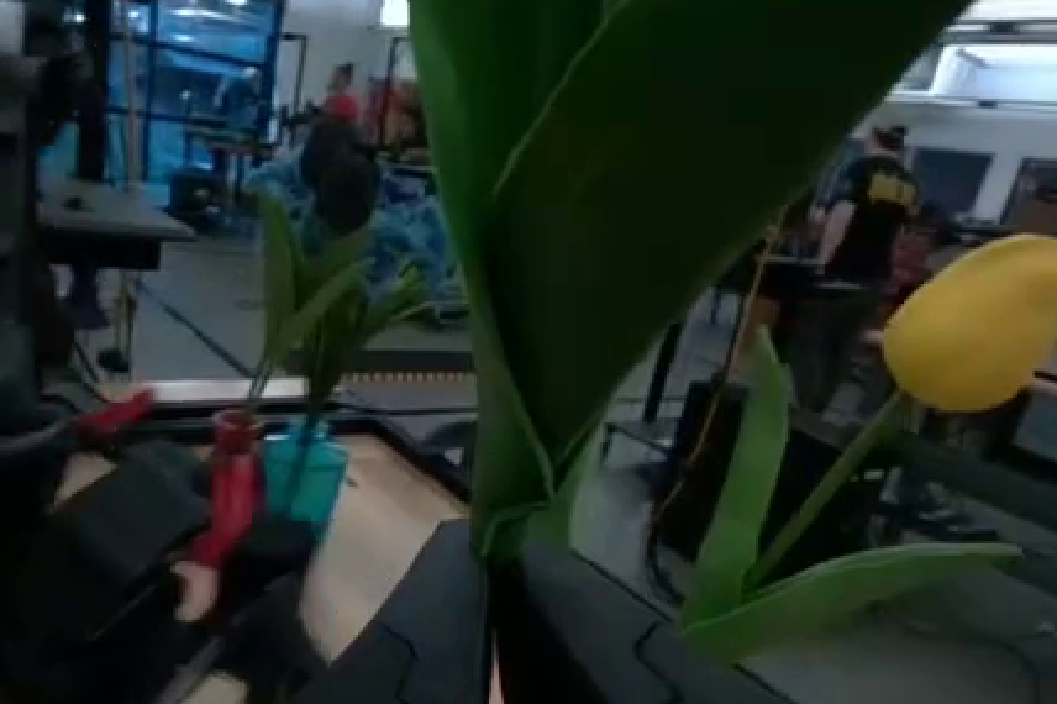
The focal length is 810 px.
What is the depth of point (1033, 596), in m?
2.77
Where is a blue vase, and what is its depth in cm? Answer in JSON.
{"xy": [287, 490], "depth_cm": 61.3}
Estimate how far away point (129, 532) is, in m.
0.26
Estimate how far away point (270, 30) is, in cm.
507.2
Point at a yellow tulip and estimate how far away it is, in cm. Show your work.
Location: (979, 327)
Opposite edges: (946, 270), (1033, 375)
Apparent size = sqrt((1033 - 946)^2 + (375 - 270)^2) = 136 px
Real size: about 3.2 cm
Depth = focal length * real size / apparent size = 810 * 3.2 / 136 = 19.1 cm
